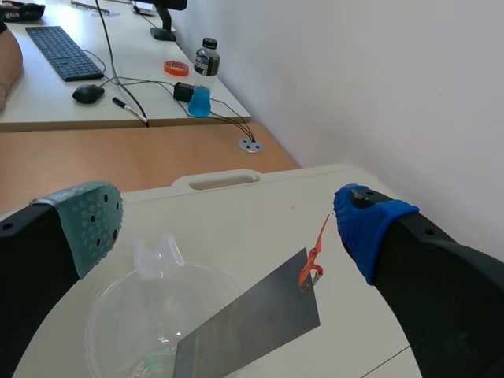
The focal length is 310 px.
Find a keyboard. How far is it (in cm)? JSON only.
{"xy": [61, 51], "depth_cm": 96.5}
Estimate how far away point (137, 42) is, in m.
1.215
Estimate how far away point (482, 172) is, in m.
0.508
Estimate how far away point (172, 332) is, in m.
0.253
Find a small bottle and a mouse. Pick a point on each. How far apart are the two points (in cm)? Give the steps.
Small bottle: at (207, 62), depth ≈ 82.2 cm
Mouse: at (87, 94), depth ≈ 81.3 cm
Offset in the image plane ≈ 33.2 cm
Depth offset = 82.2 − 81.3 = 0.9 cm
Distance = √(offset in the image plane² + depth offset²) = √(33.2² + 0.9²) = 33.2 cm
